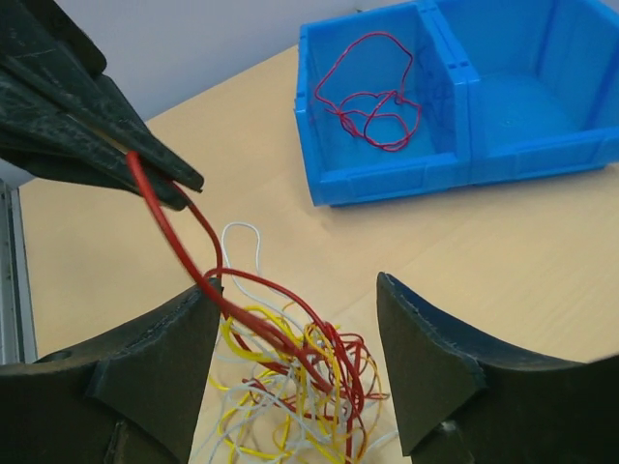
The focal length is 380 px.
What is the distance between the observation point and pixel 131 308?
38.4 centimetres

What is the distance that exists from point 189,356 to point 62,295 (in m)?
0.390

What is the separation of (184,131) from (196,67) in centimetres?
17.4

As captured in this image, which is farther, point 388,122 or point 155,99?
point 155,99

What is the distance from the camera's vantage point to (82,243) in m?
0.466

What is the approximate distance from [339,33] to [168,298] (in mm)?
369

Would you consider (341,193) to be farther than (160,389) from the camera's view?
Yes

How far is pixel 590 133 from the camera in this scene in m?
0.329

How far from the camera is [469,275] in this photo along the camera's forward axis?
1.082 feet

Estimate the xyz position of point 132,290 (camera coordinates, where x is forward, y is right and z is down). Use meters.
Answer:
(0.400, -0.189, 0.059)

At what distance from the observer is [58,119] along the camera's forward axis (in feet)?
0.392

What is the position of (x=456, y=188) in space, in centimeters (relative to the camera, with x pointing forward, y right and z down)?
(39.6, 15.1, -4.8)

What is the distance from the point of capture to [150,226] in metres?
0.459

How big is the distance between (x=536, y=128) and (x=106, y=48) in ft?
2.037

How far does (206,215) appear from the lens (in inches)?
17.79

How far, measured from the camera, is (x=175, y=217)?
460mm
